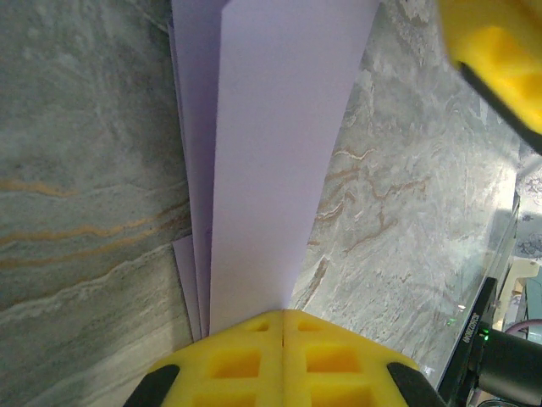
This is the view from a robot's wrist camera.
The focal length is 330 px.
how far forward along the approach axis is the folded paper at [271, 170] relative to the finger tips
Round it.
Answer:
Roughly 1 cm.
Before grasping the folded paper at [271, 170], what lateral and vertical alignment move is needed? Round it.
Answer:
Move the gripper 0 cm to the left and 4 cm up.
